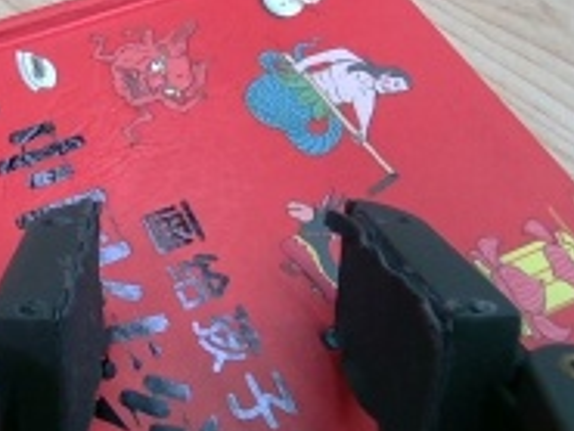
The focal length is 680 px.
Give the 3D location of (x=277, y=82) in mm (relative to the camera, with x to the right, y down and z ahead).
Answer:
(-2, -27, 140)

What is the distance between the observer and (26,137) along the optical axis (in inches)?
4.90

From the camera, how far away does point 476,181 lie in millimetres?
134

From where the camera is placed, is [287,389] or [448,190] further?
[448,190]

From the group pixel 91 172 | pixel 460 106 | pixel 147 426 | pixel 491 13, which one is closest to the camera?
pixel 147 426

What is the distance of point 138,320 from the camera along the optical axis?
0.355 feet

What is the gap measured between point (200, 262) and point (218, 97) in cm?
3.8

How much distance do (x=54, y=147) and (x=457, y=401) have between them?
8.6cm

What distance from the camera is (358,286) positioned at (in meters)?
0.09

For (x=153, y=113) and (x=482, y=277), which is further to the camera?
(x=153, y=113)

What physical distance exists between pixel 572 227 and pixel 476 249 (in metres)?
0.02

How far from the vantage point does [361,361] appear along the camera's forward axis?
89mm

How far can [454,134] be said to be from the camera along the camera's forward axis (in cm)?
13.9

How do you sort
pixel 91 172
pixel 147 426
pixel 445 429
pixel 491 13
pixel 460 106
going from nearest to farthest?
pixel 445 429 → pixel 147 426 → pixel 91 172 → pixel 460 106 → pixel 491 13

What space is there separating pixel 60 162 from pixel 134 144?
0.58 inches

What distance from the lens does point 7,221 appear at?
4.50 inches

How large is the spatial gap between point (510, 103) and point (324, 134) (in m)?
0.05

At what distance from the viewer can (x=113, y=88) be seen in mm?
134

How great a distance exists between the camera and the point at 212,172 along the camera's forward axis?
12.6 cm

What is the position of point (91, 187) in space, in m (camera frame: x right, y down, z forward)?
(-0.036, -0.005, 0.121)

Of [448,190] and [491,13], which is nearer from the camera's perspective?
[448,190]

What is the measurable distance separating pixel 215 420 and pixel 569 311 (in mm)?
62

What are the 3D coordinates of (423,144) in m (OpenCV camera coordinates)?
(0.026, -0.014, 0.137)
